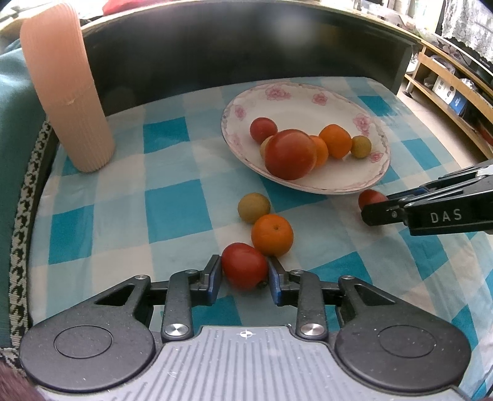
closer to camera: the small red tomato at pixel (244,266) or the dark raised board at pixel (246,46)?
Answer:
The small red tomato
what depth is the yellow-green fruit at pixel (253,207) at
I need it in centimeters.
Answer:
17.9cm
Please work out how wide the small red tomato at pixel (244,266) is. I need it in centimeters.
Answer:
2.7cm
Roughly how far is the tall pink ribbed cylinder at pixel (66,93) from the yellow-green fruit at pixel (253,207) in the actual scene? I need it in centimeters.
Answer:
19.3cm
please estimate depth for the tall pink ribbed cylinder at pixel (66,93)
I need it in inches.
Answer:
5.3in
